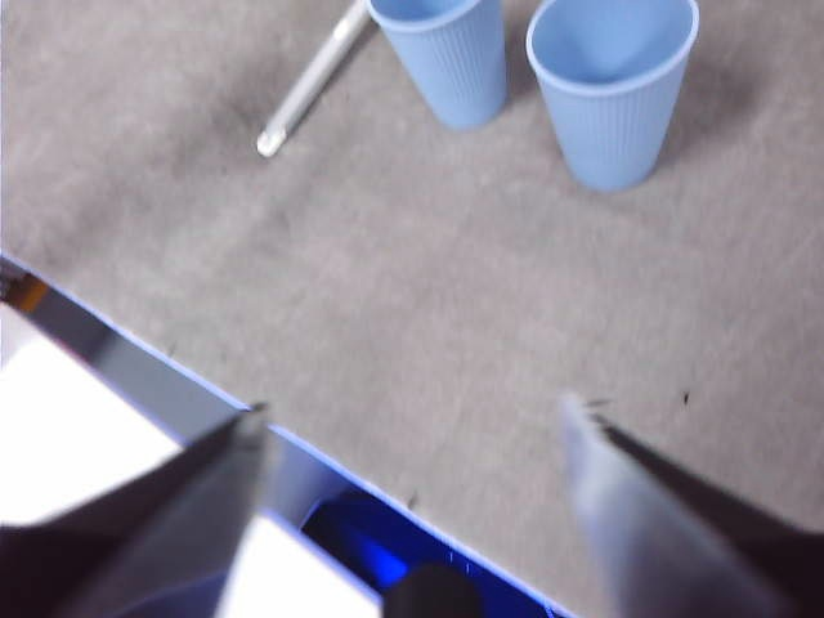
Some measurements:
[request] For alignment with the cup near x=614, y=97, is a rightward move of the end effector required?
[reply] Yes.
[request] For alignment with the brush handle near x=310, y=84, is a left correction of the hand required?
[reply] Yes.
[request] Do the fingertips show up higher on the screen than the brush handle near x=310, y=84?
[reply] No.
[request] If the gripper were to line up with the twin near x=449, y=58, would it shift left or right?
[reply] Right.
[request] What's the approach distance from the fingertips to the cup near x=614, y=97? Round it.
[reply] 17 cm.
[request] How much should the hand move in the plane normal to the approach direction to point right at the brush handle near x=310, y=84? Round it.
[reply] Left: 9 cm, then up: 7 cm.
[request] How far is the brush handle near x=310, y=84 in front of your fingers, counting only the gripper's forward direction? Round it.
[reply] 40 cm.
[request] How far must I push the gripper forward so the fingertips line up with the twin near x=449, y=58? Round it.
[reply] 27 cm.
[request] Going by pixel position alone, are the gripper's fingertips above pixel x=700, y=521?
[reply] Yes.
